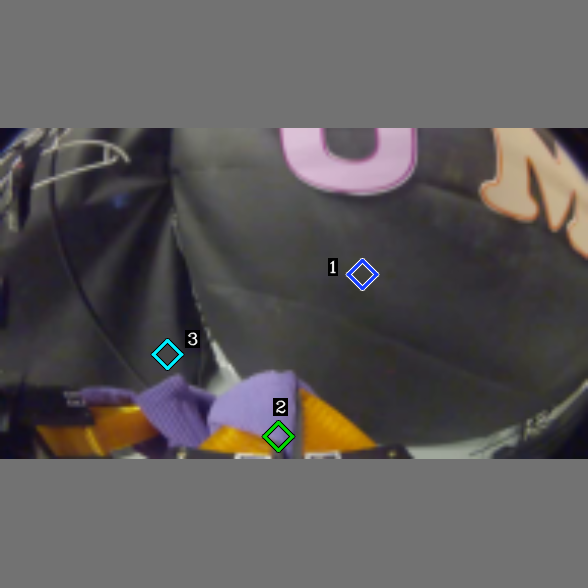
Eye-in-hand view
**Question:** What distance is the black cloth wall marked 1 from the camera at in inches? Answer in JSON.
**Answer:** {"value_in": 16.7}

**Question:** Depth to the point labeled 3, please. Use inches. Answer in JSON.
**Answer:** {"value_in": 26.7}

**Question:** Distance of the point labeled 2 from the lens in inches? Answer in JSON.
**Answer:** {"value_in": 3.2}

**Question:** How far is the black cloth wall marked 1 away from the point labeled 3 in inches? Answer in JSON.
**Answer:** {"value_in": 27.6}

